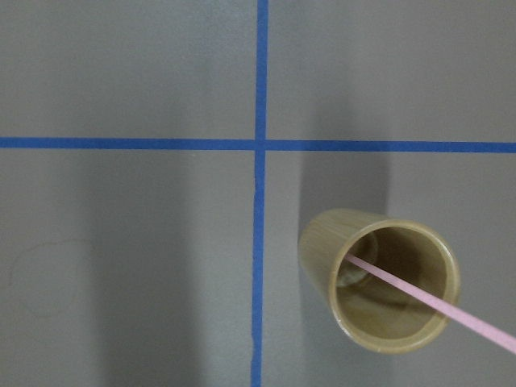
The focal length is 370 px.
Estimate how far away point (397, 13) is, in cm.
34.3
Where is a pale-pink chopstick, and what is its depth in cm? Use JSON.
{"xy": [476, 324], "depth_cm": 20.7}
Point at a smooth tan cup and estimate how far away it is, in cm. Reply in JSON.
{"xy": [388, 322], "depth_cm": 25.5}
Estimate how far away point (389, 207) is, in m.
0.351
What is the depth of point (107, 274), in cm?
34.4
